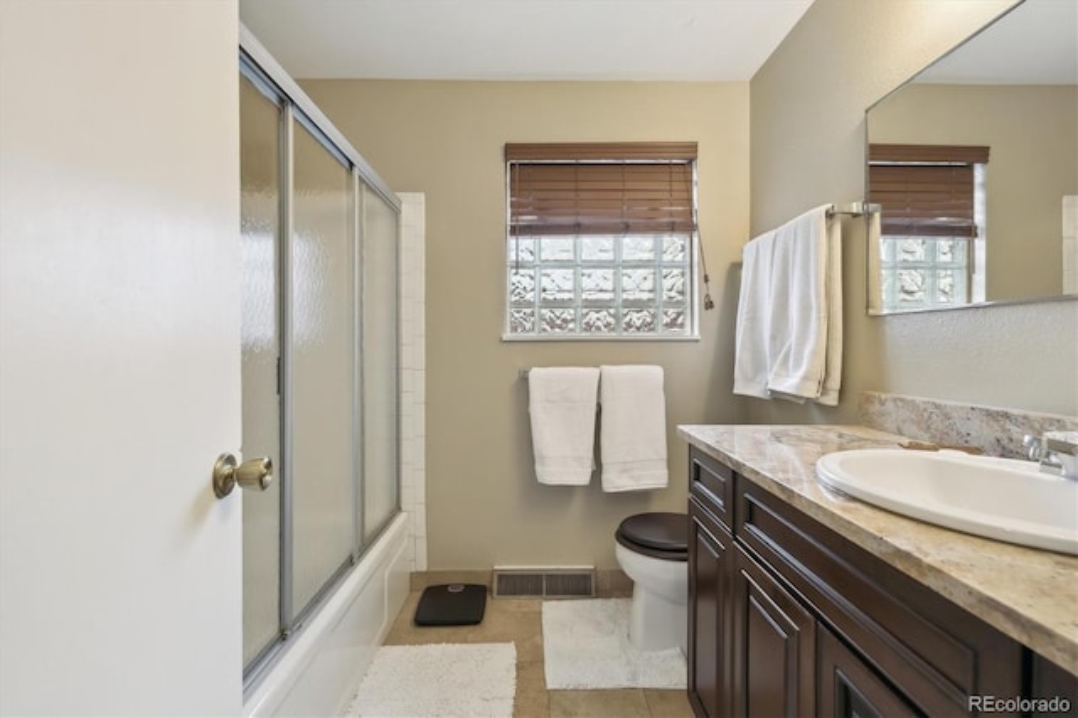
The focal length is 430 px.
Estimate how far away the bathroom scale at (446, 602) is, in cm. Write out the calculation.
Endpoints: (416, 605), (486, 605)
True span ≈ 29.1 cm
Span in pixels = 486 − 416 = 70 px
Distance = focal length × true span ÷ span in pixels = 430 × 29.1 ÷ 70 = 178.8 cm
